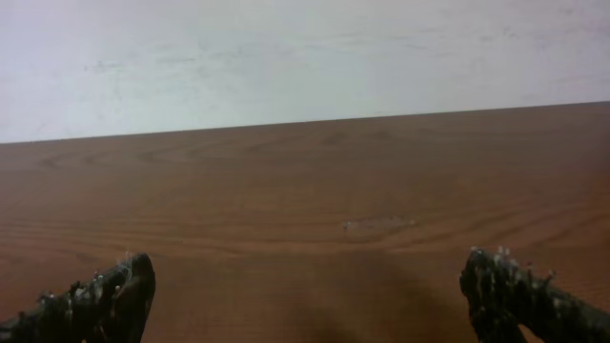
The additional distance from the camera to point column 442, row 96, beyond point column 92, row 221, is 0.165 m.
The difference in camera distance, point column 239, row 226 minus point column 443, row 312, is 0.117 m.
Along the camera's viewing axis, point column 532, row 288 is 0.071 m out.
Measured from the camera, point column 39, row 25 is 0.548 m away.
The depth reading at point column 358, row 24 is 0.518 m.
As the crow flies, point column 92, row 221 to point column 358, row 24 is 0.500 m.
